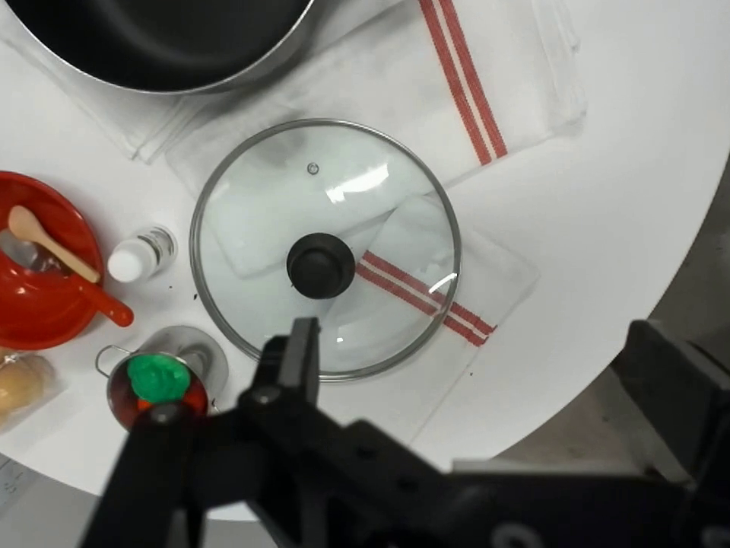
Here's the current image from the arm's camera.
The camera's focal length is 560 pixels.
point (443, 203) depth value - 49.8 centimetres
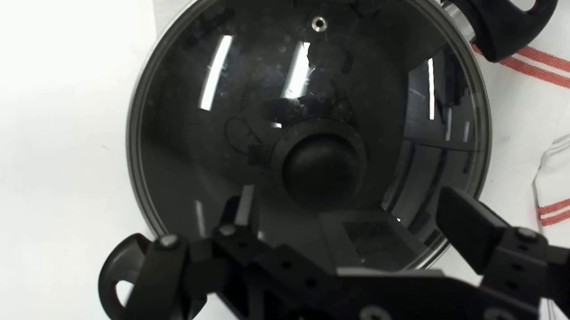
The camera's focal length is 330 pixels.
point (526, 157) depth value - 35.1 centimetres
